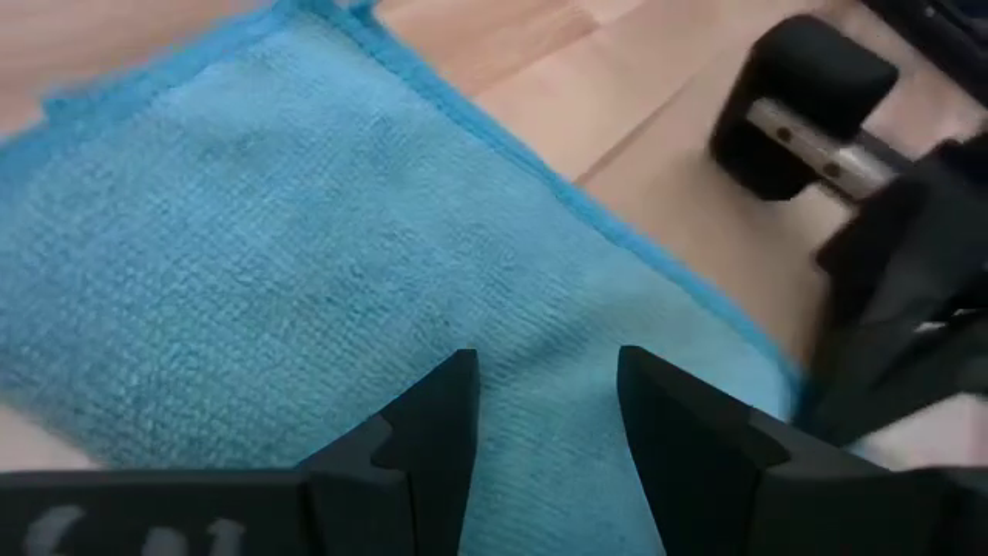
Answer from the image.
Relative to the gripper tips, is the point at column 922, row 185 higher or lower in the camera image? In the camera image, the point at column 922, row 185 appears higher than the gripper tips.
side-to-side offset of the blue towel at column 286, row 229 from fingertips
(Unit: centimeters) For the blue towel at column 286, row 229: 6 centimeters to the left.
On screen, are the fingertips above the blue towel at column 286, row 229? No.
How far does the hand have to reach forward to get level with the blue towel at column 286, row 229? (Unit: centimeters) The blue towel at column 286, row 229 is 2 centimeters ahead.
